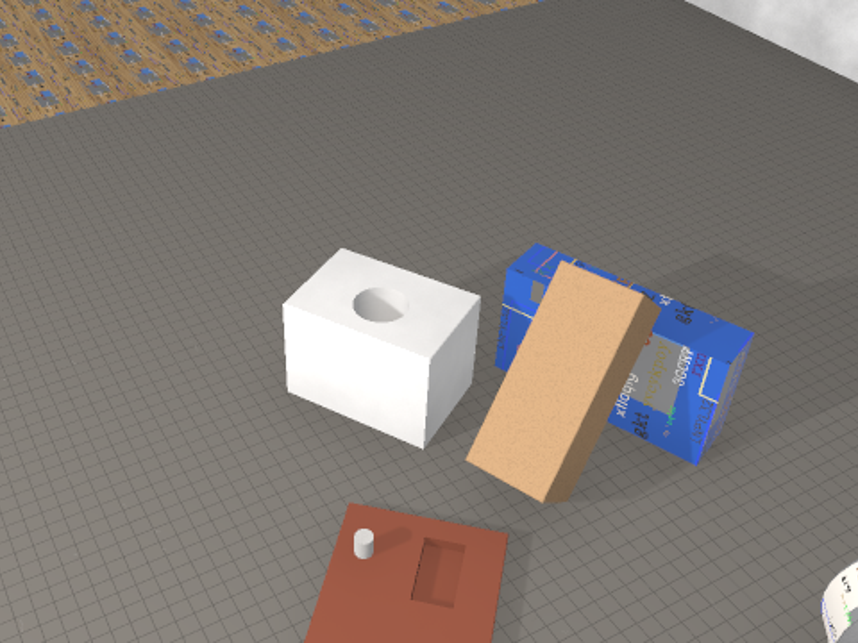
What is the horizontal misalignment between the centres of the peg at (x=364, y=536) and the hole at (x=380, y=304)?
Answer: Roughly 0.126 m.
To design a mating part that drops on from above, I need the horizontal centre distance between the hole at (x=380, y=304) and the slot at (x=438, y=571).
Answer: Roughly 0.140 m.
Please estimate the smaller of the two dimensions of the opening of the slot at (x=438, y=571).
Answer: Roughly 0.021 m.
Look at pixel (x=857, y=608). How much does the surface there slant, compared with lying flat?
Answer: Roughly 67 degrees.
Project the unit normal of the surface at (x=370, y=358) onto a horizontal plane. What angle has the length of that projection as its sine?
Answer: Roughly 90 degrees.
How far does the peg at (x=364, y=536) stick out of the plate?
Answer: Roughly 0.012 m.
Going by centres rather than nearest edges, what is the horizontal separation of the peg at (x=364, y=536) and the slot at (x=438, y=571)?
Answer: Roughly 0.039 m.
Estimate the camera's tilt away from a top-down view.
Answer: Roughly 50 degrees.
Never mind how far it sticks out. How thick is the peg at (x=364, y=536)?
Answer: Roughly 0.010 m.
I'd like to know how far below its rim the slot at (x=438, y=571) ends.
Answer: Roughly 0.006 m.
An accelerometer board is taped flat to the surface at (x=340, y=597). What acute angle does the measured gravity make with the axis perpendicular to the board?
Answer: Roughly 0 degrees.
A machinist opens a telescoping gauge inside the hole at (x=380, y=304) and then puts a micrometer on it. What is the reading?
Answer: Roughly 0.032 m.
